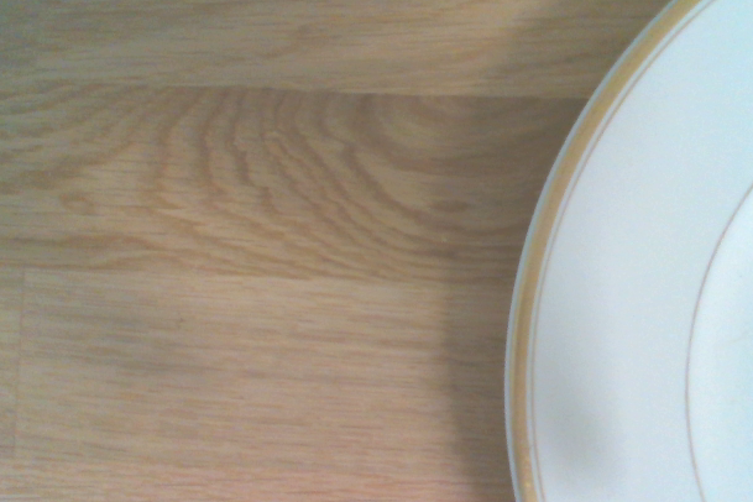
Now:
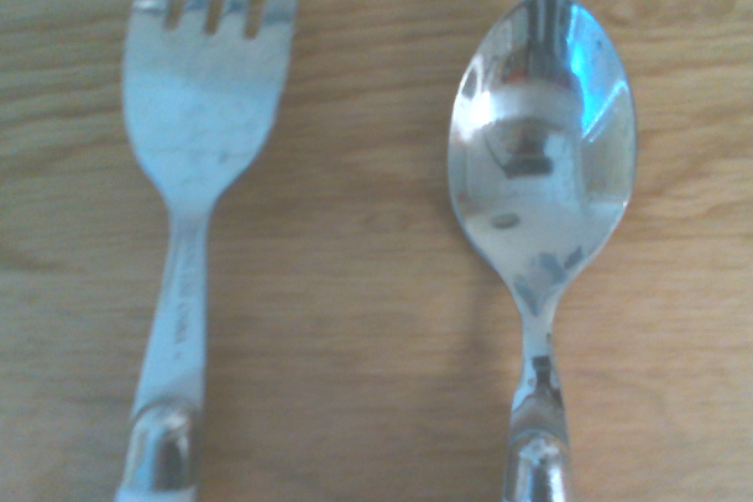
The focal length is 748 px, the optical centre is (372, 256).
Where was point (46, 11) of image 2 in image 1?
out of view
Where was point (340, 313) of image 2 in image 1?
out of view
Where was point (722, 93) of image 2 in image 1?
out of view
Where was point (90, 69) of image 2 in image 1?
out of view
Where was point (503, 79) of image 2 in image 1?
out of view
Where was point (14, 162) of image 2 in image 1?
out of view
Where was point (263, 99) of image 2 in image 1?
out of view
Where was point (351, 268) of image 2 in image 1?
out of view
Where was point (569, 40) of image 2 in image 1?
out of view
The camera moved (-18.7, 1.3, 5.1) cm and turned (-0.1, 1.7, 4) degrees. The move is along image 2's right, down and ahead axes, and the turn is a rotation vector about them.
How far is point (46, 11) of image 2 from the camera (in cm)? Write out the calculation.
In image 1: out of view, so can't triangulate
Depth by eye ≈ 14.8 cm
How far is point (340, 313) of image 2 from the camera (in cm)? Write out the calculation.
In image 1: out of view, so can't triangulate
Depth by eye ≈ 14.7 cm
